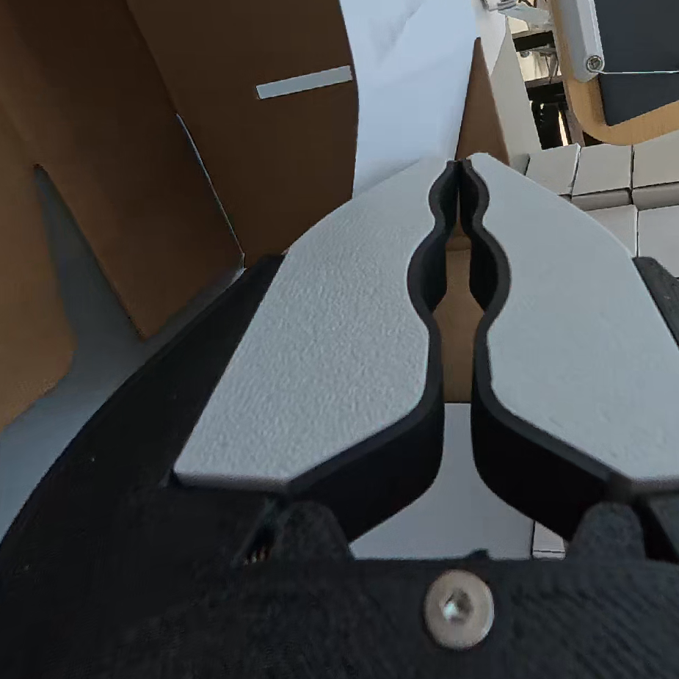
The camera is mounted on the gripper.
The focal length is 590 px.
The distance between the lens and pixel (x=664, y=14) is 13 in.
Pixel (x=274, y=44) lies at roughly 6 in from the camera.
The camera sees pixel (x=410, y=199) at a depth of 4 in.
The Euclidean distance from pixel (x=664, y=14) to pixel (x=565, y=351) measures 15 in.
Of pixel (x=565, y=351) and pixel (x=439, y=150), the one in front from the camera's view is pixel (x=565, y=351).
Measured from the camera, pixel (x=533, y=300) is 3 in away.
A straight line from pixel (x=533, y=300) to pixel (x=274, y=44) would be 4 in long.
